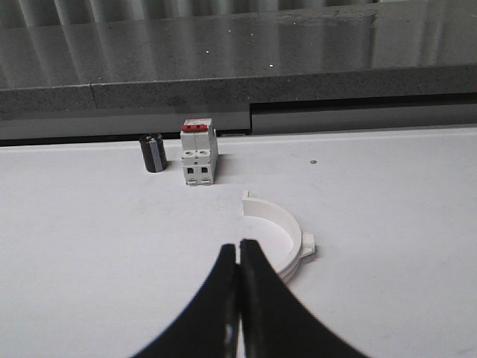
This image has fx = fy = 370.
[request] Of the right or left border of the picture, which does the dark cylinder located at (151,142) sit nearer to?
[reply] Left
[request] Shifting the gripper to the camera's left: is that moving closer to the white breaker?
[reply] Yes
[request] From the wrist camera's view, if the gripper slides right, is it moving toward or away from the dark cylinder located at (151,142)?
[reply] Away from
